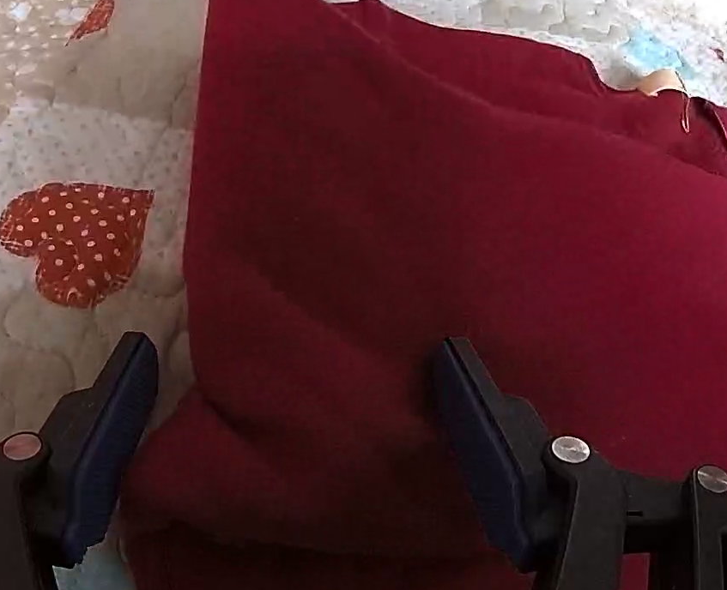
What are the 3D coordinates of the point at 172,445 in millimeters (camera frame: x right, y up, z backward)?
(-38, -32, -99)

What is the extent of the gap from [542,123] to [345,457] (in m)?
0.118

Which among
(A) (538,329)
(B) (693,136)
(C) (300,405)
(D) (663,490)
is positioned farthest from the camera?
(B) (693,136)

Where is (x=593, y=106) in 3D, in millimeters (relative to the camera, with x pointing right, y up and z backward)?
(92, 69, -179)

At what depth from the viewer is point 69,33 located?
15.7 centimetres

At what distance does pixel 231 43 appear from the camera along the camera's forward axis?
127 millimetres

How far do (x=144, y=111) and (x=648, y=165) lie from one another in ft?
0.568

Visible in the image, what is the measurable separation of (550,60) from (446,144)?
0.302 feet

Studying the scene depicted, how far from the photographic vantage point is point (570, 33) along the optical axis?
0.229 meters

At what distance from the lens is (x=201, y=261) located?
0.111 m

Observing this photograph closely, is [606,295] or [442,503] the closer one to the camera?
[442,503]

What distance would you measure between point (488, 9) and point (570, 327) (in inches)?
6.67

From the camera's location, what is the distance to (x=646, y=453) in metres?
0.125

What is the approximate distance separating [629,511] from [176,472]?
0.084 meters

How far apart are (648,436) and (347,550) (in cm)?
8.7

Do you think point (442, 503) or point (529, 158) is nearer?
point (442, 503)

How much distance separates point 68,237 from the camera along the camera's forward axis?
0.122 meters

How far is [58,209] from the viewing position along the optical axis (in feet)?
0.410

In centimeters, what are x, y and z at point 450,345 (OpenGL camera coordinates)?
(1.9, -1.1, -11.1)

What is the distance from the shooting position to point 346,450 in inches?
4.13

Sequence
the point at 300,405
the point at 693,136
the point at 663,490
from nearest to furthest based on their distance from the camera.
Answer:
the point at 663,490
the point at 300,405
the point at 693,136

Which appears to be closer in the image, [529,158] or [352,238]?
[352,238]

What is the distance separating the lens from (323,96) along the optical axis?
0.426 ft
